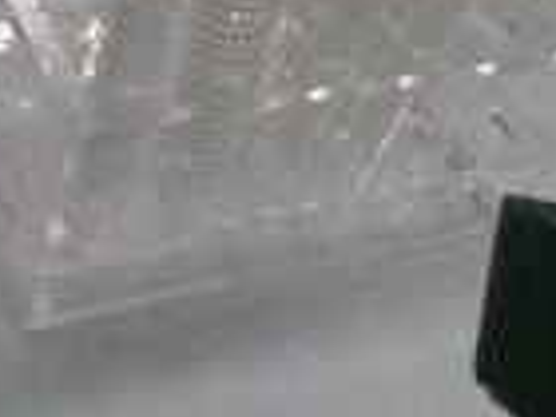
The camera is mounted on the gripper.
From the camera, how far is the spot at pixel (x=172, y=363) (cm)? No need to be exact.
21 centimeters
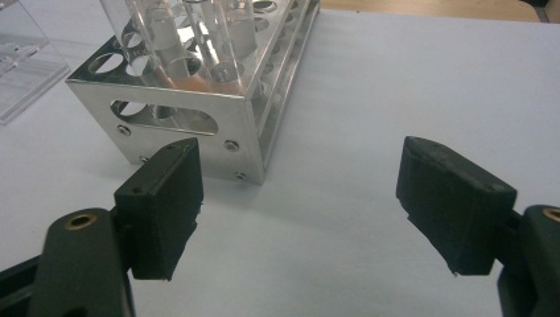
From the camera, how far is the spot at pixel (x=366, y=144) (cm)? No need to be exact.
21 centimeters
